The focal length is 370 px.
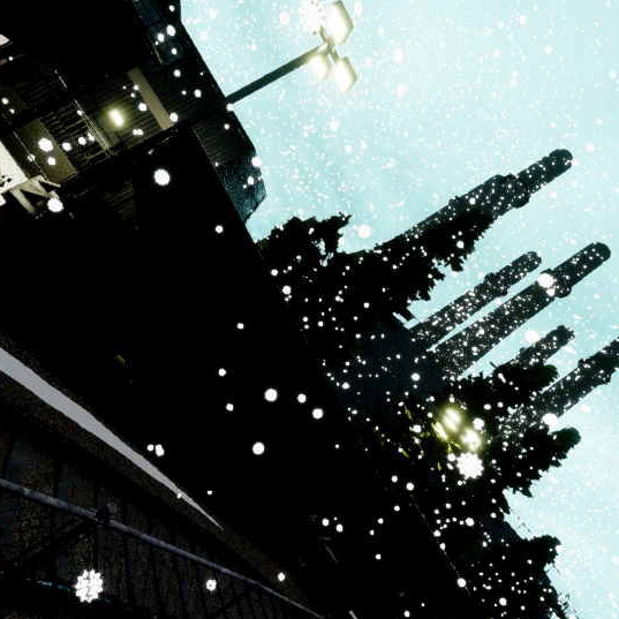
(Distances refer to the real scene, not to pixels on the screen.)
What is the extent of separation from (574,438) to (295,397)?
2188 centimetres

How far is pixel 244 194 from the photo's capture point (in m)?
22.7

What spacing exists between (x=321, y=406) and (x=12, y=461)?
696cm

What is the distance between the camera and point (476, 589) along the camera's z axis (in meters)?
26.0

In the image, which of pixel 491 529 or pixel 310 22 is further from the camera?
pixel 491 529

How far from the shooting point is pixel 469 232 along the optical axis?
2265 cm

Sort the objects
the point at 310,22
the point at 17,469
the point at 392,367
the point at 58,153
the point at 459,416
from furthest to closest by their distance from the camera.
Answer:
the point at 392,367
the point at 459,416
the point at 58,153
the point at 17,469
the point at 310,22

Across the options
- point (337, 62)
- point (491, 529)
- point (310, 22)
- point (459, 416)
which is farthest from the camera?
point (491, 529)

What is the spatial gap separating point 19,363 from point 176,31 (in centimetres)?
1401

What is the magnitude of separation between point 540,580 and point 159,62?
43640mm

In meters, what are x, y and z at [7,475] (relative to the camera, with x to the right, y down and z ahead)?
(-3.48, 1.93, 4.04)

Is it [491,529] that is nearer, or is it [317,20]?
[317,20]

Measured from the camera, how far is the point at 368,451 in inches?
726

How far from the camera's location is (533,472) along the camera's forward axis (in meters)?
22.3

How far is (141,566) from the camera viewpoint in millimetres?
5293

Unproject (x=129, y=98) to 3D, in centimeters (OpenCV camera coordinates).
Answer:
(-666, -774, 1396)

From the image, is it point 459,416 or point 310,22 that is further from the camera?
point 459,416

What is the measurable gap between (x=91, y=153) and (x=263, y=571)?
15379 mm

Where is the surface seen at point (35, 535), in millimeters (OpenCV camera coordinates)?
(-3118, 2578, 3953)

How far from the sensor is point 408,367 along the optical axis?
2601cm

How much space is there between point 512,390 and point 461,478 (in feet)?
21.1

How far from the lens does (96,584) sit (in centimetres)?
233

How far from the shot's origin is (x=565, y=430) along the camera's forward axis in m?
23.3
